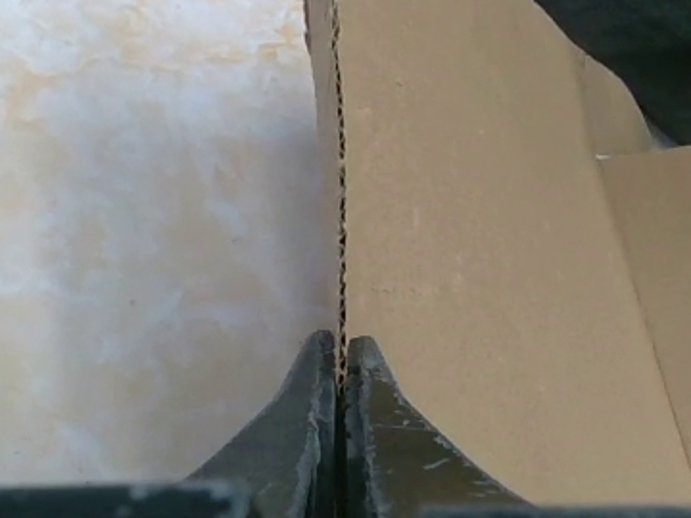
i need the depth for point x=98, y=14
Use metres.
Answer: 0.402 m
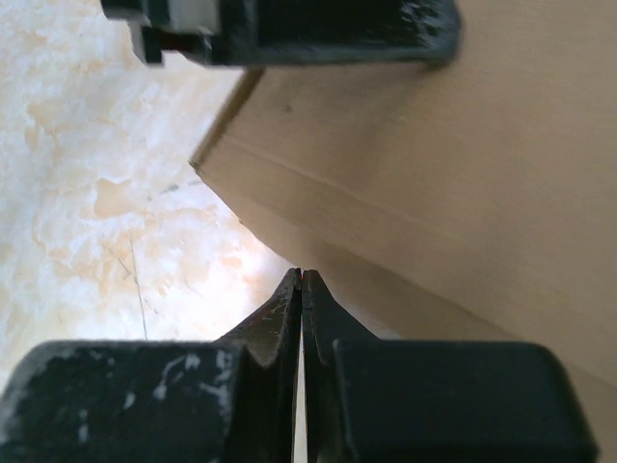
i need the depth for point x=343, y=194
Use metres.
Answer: 0.119 m
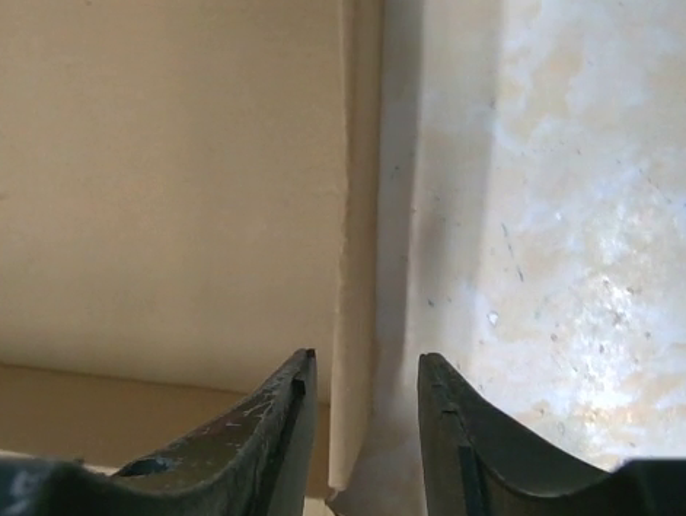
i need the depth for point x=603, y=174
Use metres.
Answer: 0.207 m
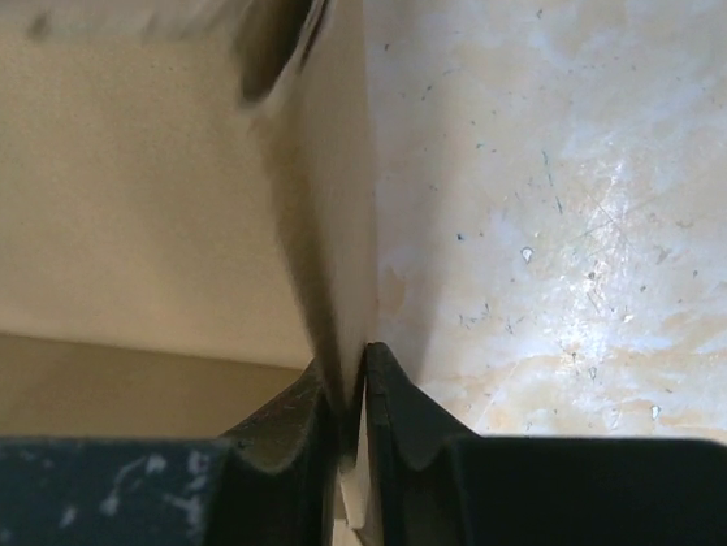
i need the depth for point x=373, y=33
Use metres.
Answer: 0.185 m
